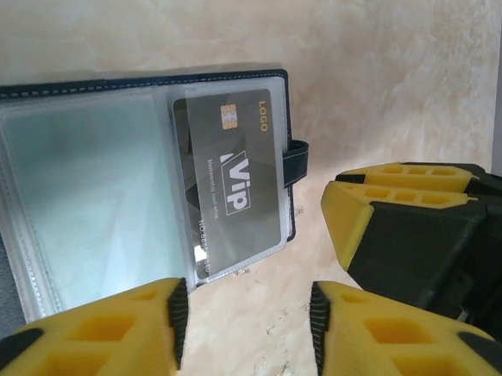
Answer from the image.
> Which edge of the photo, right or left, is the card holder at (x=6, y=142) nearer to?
left
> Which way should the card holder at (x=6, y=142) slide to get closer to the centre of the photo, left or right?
right
